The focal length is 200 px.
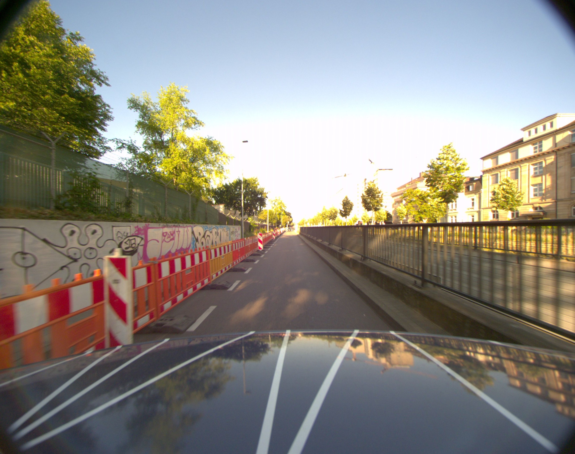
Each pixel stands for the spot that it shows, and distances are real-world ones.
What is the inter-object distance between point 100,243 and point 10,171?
95.3 inches

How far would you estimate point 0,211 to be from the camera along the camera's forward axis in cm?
455

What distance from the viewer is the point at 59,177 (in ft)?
18.8

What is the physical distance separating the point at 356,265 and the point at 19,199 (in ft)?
28.4

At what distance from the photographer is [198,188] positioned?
109 feet

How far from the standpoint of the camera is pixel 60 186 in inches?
225

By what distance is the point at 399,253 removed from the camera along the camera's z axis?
12.6ft

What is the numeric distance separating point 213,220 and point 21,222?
13.1 m

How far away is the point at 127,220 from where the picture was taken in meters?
7.81

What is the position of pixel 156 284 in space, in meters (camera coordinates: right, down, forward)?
(-2.18, 0.91, 3.34)

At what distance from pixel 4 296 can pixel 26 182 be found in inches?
127

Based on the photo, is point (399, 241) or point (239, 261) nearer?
point (399, 241)

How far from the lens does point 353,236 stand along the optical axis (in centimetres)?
657

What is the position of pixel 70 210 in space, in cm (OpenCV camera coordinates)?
(-641, -56, 592)

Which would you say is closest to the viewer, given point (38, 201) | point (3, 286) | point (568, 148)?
point (3, 286)

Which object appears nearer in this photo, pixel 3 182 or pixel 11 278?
pixel 11 278

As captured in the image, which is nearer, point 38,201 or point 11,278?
point 11,278

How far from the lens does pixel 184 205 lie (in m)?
12.3

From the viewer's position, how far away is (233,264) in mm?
7678

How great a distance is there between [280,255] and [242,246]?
349 cm

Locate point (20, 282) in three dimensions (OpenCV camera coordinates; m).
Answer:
(-4.84, 0.97, 3.64)

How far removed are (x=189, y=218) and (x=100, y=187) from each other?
19.6 ft

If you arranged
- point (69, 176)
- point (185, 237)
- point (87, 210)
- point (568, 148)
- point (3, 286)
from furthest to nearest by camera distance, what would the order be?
1. point (568, 148)
2. point (185, 237)
3. point (87, 210)
4. point (69, 176)
5. point (3, 286)
